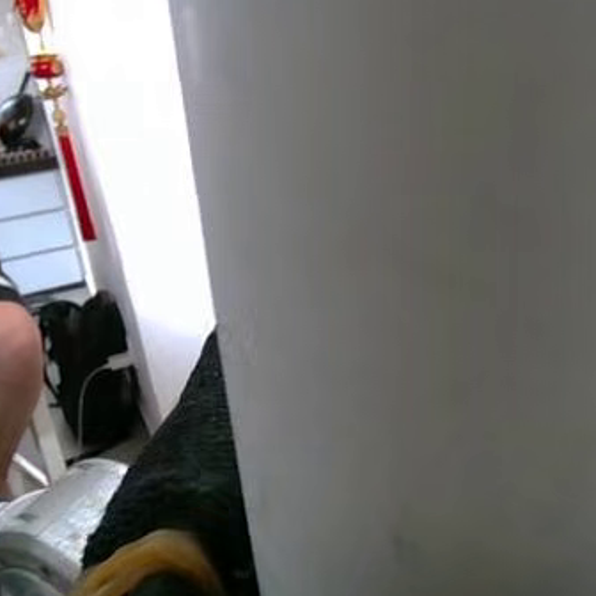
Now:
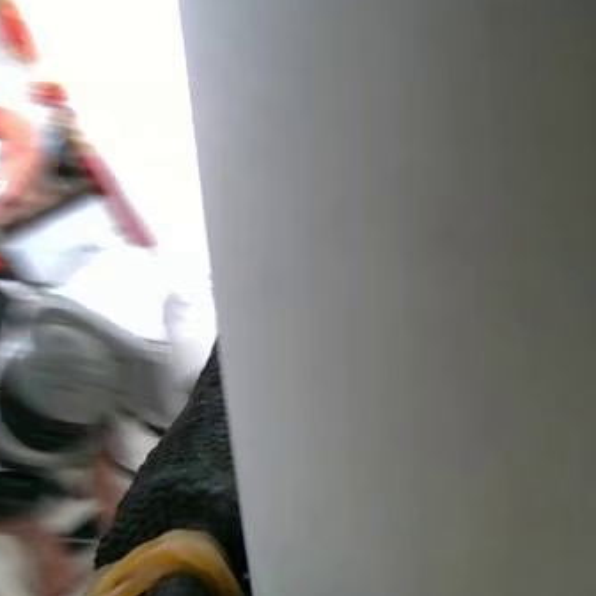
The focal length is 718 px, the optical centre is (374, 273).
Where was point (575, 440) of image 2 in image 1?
out of view
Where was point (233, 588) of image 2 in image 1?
on the gripper
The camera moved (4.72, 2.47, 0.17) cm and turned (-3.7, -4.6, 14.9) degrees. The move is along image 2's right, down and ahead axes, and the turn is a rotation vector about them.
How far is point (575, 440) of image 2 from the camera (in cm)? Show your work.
Same point in image 1: out of view, so can't triangulate
Depth ≈ 4.7 cm
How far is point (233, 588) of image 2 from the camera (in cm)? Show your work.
Same point in image 1: it moves with the camera, so can't triangulate
Depth ≈ 6.9 cm
